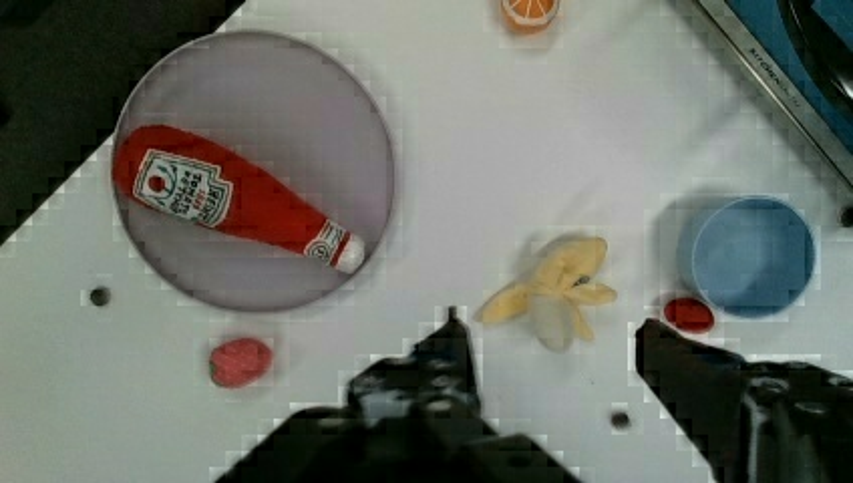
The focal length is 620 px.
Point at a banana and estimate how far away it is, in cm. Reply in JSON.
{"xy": [554, 292], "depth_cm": 55.7}
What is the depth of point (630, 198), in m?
0.565
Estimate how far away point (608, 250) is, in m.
0.566
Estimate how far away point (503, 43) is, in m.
0.572
